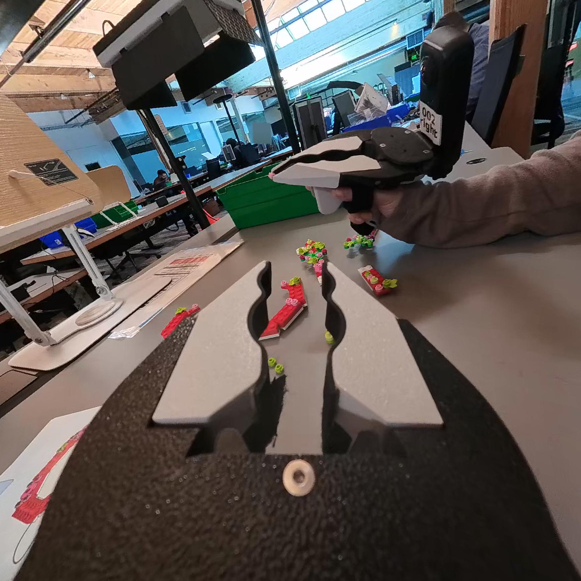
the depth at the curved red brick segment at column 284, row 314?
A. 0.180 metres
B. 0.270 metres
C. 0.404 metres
B
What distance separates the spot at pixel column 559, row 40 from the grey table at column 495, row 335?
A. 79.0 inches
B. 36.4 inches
A
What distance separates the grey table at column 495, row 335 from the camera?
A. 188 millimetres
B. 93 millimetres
A
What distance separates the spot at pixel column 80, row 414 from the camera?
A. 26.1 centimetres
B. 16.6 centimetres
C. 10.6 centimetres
A
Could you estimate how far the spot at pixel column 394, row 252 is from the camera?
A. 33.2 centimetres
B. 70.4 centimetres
A
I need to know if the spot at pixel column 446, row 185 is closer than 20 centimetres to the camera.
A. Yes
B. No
B
